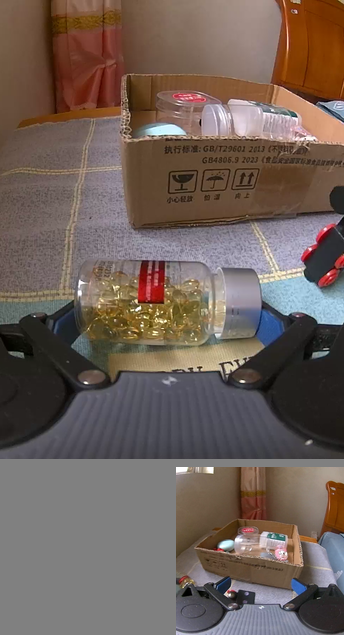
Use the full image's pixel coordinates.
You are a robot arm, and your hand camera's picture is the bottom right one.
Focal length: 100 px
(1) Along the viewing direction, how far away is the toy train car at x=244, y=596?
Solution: Approximately 141 millimeters.
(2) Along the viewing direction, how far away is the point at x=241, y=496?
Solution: Approximately 768 millimeters.
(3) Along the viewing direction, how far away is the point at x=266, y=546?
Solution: Approximately 279 millimeters.
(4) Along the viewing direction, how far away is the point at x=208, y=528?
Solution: Approximately 532 millimeters.
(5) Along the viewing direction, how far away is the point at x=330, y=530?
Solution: Approximately 822 millimeters.
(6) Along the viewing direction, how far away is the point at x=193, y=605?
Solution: Approximately 46 millimeters.
